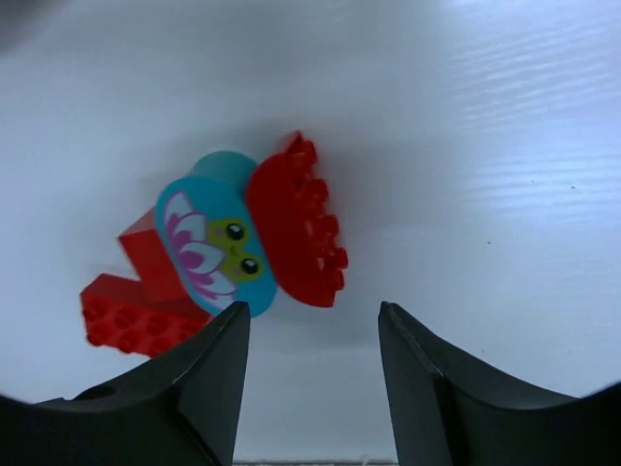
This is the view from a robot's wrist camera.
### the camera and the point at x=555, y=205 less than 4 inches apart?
no

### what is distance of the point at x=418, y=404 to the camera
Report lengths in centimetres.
9 centimetres

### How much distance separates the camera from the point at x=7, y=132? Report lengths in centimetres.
19 centimetres

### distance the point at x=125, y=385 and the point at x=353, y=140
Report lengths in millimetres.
118 millimetres

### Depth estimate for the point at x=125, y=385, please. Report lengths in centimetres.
8 centimetres

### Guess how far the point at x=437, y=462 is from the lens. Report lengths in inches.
3 inches

